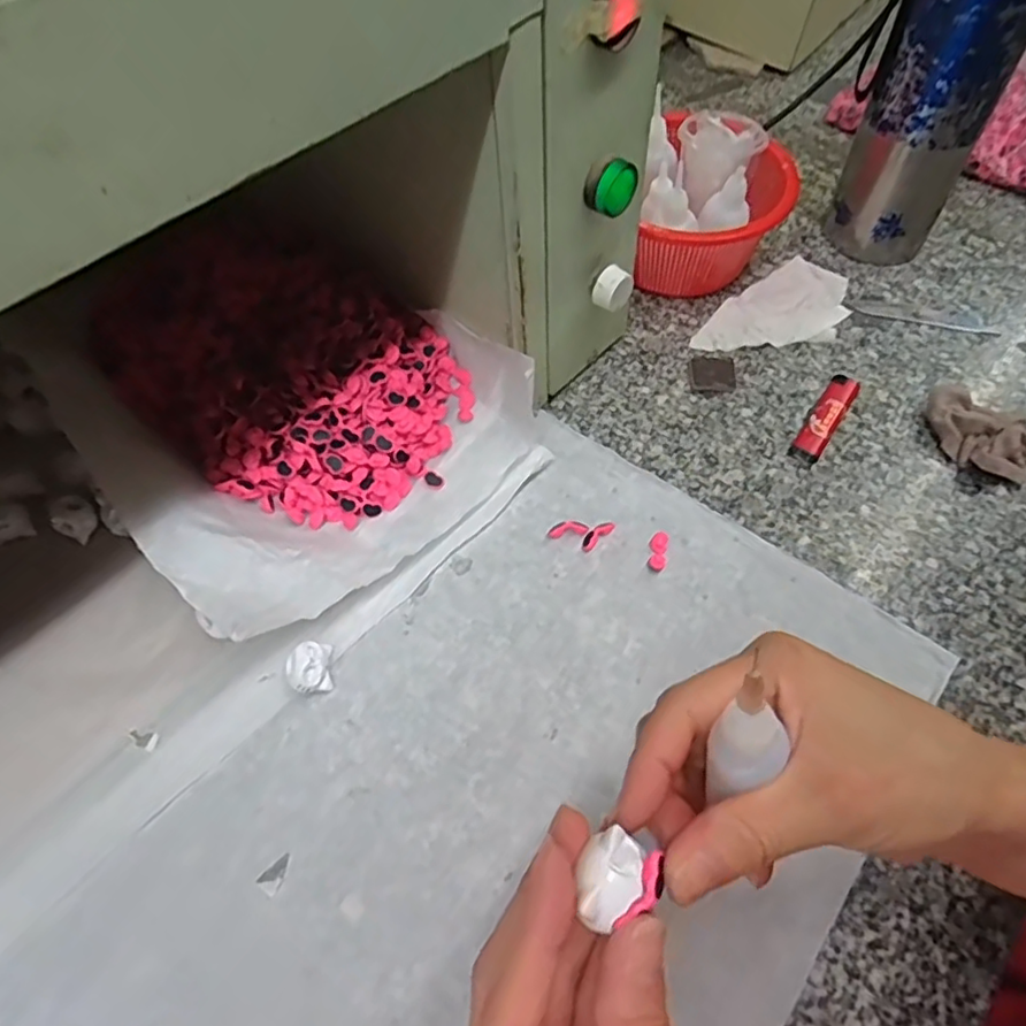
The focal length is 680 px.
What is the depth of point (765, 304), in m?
0.500
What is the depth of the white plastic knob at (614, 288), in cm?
41.0
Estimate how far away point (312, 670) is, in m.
0.347
